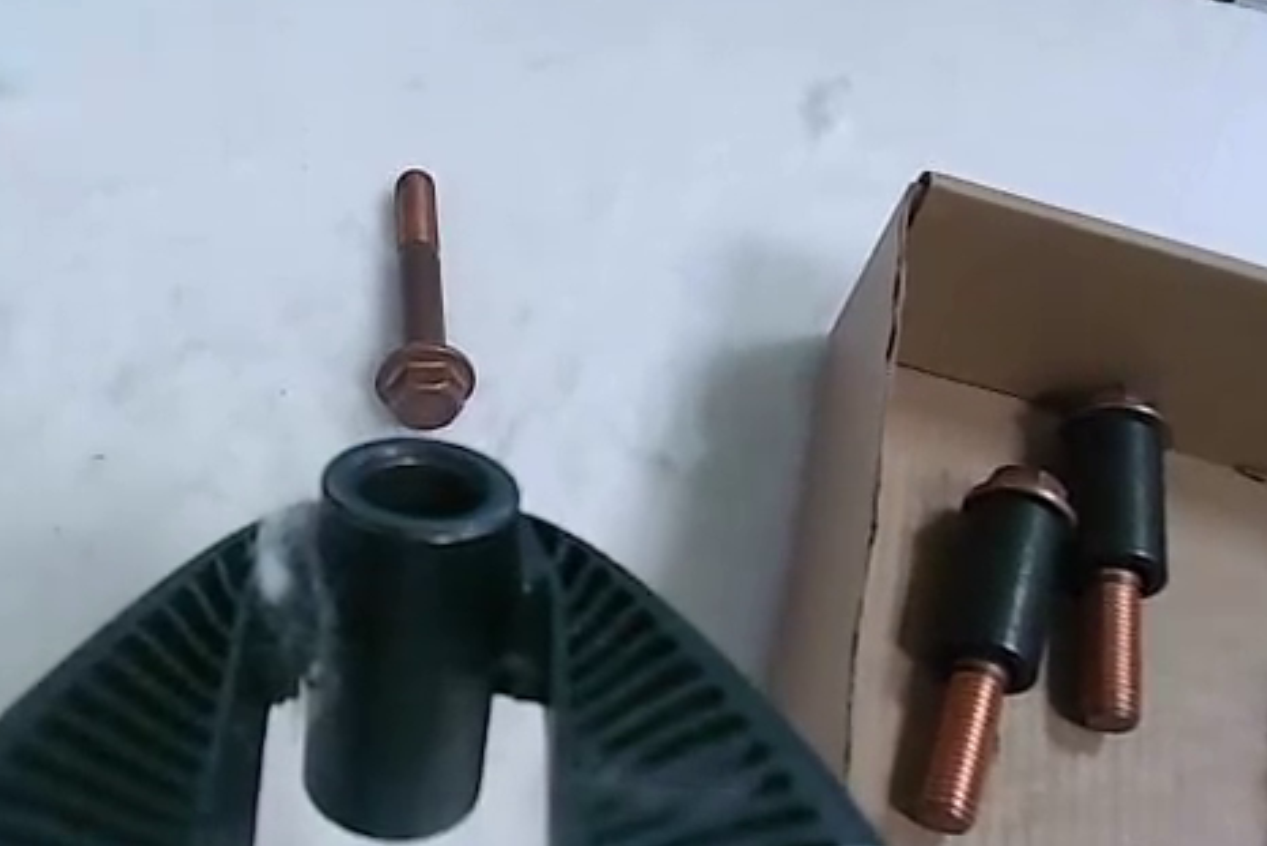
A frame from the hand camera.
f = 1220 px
The short black tube is approximately 1.8 centimetres in width.
The longest side of the short black tube is approximately 4.1 centimetres.
From where the picture was taken, the short black tube is about 11.6 centimetres away.
